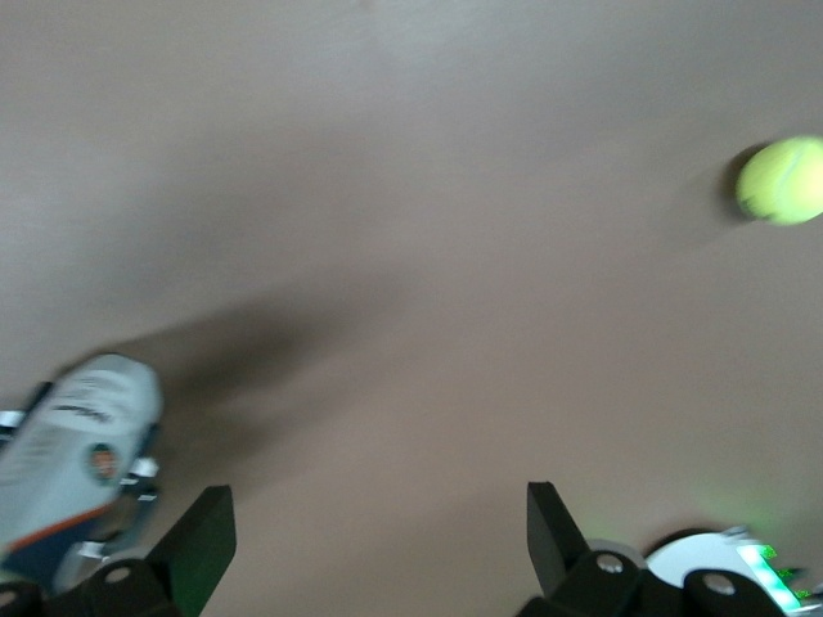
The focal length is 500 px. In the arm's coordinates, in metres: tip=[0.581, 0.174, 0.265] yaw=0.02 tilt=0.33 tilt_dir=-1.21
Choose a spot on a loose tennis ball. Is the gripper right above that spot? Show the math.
Loose tennis ball: pixel (783, 180)
Spot straight below the gripper: (359, 249)
Offset right in the picture ≈ 0.330 m
Offset up in the picture ≈ 0.053 m
Picture right, in the arm's axes = (cos(yaw), sin(yaw)) = (cos(0.02), sin(0.02)) = (1.000, 0.020)
Picture up, in the arm's axes = (-sin(yaw), cos(yaw)) = (-0.020, 1.000)
Move = offset right * picture right + offset up * picture up = 0.330 * (1.000, 0.020) + 0.053 * (-0.020, 1.000) = (0.329, 0.060) m
New position = tip + move = (0.581, 0.174) + (0.329, 0.060) = (0.910, 0.234) m
Distance to move = sqrt(0.329^2 + 0.060^2) = 0.334 m
Lined up (within 0.02 m)? 0.334 >= 0.02, so no
